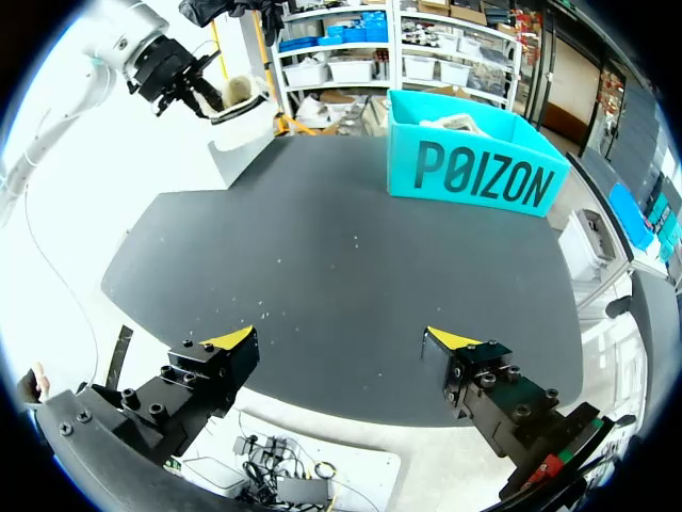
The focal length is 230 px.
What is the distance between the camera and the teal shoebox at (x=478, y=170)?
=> About 0.339 m.
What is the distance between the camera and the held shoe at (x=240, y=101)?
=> About 0.260 m.
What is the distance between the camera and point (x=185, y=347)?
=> About 0.070 m.
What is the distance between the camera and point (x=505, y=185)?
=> About 0.344 m.
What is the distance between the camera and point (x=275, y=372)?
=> About 0.258 m.
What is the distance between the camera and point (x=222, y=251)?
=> About 0.391 m.
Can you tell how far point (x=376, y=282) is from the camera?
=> About 0.326 m.
